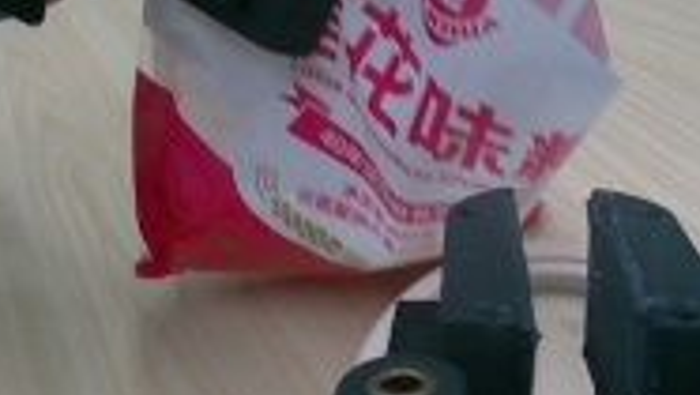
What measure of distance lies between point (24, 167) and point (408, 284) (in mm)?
199

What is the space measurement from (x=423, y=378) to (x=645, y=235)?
3.5cm

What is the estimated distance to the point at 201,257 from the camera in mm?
269

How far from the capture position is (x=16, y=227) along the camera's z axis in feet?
1.209

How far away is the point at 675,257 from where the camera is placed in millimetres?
85

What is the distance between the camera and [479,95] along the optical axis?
19.8 cm

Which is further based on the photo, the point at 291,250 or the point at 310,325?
the point at 310,325

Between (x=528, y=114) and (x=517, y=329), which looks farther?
(x=528, y=114)

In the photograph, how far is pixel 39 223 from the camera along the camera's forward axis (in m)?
0.367

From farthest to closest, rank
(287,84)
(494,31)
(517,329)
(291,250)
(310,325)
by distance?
(310,325)
(291,250)
(287,84)
(494,31)
(517,329)

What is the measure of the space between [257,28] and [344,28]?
20 mm

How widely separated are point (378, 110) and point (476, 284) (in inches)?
5.06

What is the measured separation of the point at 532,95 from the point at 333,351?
13.0cm

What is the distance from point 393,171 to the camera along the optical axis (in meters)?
0.216

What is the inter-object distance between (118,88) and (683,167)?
28.3cm

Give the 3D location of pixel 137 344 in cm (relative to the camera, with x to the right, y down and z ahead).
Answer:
(-7.4, 5.2, 30.6)

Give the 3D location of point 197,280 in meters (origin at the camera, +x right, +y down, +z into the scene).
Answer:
(-0.056, 0.032, 0.325)

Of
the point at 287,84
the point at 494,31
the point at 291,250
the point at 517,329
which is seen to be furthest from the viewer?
the point at 291,250

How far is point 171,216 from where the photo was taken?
25.7 centimetres

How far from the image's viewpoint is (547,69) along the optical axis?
19.3 cm

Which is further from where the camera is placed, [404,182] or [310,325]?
[310,325]

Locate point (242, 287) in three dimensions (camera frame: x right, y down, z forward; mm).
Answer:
(-39, 34, 318)

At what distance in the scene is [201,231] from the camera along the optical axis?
253 millimetres
